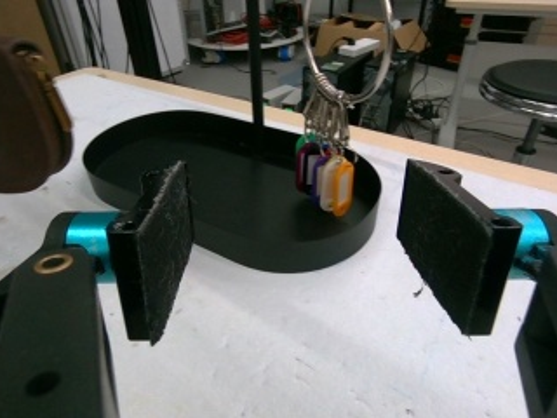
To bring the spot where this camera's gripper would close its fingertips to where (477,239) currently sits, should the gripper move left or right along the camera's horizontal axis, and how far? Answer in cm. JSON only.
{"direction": "right", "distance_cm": 3.4}

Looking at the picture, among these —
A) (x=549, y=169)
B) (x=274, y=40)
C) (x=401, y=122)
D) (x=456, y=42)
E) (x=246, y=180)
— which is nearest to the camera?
(x=246, y=180)

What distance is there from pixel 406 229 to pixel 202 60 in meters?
3.03

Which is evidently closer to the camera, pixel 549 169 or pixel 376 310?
pixel 376 310

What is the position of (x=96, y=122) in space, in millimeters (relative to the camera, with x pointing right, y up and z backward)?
(-240, 114, -489)

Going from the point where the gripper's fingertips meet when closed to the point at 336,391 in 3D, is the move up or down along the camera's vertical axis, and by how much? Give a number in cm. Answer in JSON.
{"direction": "down", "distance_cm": 9.1}

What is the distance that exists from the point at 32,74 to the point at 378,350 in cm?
23.7

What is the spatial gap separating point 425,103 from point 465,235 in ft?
6.94

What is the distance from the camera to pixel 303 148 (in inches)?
11.71

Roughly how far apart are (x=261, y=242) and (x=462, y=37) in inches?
109.28

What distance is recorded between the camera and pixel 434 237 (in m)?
0.09

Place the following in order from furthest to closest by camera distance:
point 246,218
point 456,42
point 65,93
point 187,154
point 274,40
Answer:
point 274,40, point 456,42, point 65,93, point 187,154, point 246,218

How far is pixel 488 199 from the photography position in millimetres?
338

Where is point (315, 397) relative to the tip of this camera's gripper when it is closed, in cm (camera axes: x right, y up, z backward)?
(1.5, -9.4, -8.8)

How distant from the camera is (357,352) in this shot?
22.2 centimetres

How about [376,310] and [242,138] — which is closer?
[376,310]

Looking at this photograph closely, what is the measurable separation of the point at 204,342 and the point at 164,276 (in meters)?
0.16

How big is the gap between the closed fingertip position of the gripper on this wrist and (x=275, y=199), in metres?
0.23

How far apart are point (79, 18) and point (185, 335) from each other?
208.6cm

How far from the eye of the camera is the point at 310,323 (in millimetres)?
239

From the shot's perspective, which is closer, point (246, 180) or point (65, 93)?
point (246, 180)

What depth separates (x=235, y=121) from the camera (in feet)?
1.35

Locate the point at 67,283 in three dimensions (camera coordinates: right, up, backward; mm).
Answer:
(-37, -13, -64)

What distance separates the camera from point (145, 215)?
0.259 ft

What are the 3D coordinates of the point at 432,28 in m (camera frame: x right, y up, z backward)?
(1.042, 1.223, -2.584)

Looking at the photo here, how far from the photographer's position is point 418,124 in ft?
6.32

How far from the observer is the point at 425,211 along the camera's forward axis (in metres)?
0.10
